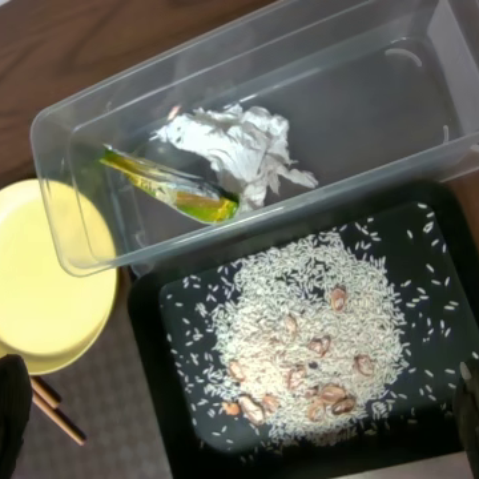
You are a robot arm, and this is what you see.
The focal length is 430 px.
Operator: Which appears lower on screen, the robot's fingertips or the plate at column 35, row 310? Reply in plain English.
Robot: In the 2D image, the robot's fingertips appear lower than the plate at column 35, row 310.
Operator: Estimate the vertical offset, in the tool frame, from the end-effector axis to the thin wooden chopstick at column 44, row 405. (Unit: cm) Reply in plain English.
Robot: The gripper's vertical error to the thin wooden chopstick at column 44, row 405, expressed in its own frame, is 24.9 centimetres down.
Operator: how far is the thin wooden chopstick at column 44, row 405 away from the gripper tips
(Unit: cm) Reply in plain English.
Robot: From the fingertips, the distance to the thin wooden chopstick at column 44, row 405 comes to 39.2 centimetres.
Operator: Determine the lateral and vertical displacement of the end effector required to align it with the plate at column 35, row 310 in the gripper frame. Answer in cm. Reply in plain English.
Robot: The in-plane displacement from the gripper axis to the plate at column 35, row 310 amounts to 20.3 centimetres left and 17.2 centimetres down.
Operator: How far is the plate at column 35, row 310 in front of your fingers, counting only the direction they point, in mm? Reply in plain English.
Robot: Along the gripper's pointing direction, the plate at column 35, row 310 lies ahead of the fingertips by 285 millimetres.
